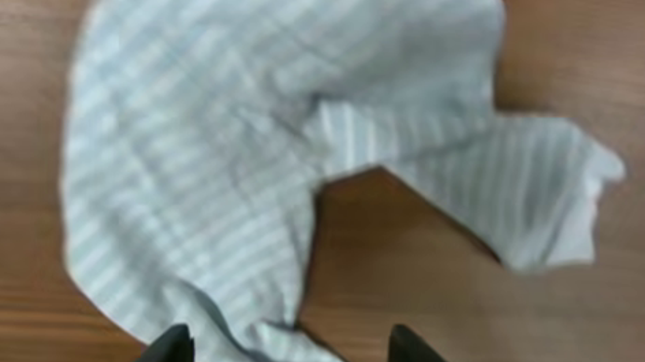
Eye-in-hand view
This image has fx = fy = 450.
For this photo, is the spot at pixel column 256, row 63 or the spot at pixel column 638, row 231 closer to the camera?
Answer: The spot at pixel column 256, row 63.
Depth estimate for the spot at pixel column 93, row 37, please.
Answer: 17.8 centimeters.
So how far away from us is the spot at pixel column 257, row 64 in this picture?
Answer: 19.5 centimeters.
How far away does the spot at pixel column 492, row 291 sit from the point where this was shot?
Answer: 24.9 centimeters.
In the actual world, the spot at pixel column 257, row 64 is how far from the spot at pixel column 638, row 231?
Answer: 23.1 centimeters.
